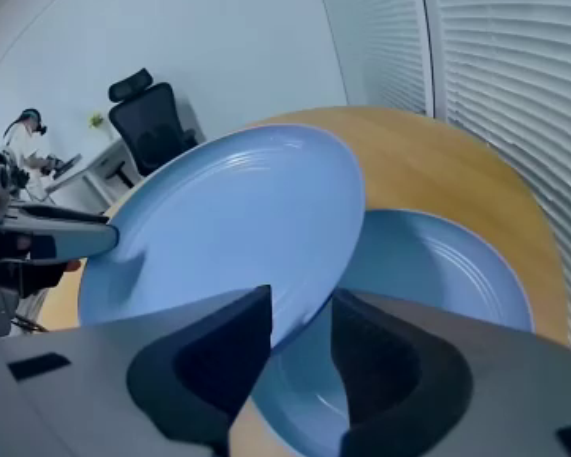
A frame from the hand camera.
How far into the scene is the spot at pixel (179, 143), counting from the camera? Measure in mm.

1789

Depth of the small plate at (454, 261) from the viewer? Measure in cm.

23.2

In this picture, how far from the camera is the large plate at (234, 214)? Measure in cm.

18.4

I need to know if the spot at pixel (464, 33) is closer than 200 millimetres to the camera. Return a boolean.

False

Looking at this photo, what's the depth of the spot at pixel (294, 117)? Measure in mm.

745

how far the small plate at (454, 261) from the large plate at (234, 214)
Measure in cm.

23.2

